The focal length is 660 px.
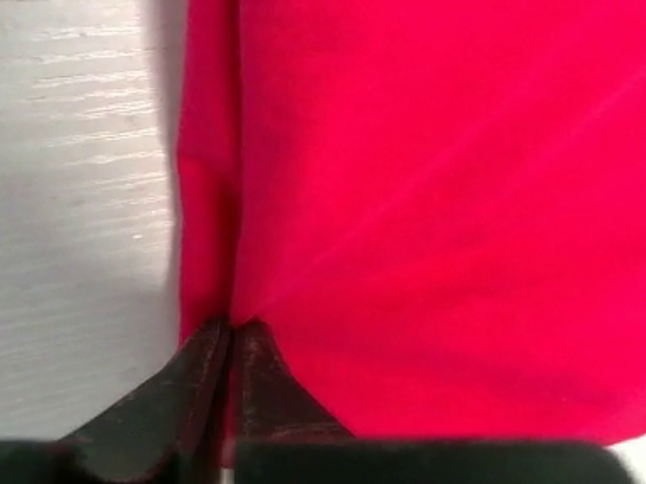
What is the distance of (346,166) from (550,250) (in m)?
0.074

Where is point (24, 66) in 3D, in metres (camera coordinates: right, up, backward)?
(-0.054, 0.032, -0.116)

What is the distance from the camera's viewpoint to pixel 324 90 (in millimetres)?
133

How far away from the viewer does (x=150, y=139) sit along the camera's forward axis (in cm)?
13.3

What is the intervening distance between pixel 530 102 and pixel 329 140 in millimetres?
52

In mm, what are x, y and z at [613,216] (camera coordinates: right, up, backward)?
(80, 7, -191)

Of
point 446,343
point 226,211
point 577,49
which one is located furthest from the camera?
point 446,343

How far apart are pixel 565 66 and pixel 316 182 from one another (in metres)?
0.066

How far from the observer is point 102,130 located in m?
0.128

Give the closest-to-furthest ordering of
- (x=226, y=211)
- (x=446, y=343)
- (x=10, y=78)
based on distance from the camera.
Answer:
(x=10, y=78), (x=226, y=211), (x=446, y=343)

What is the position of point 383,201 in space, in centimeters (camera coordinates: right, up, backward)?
(1.3, 0.9, -15.1)

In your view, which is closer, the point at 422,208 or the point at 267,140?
the point at 267,140

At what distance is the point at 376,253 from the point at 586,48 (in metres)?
0.067

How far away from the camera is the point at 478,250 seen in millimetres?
173

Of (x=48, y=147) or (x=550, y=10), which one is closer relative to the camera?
(x=48, y=147)

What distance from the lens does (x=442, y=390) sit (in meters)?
0.194

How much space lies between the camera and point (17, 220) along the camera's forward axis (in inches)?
4.98

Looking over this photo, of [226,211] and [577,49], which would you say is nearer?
[226,211]

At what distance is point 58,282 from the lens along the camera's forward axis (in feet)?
0.446

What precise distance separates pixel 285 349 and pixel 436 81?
70 mm

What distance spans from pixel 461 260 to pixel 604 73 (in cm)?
5.6

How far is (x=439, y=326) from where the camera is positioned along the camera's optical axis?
180 mm

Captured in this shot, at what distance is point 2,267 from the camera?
129mm
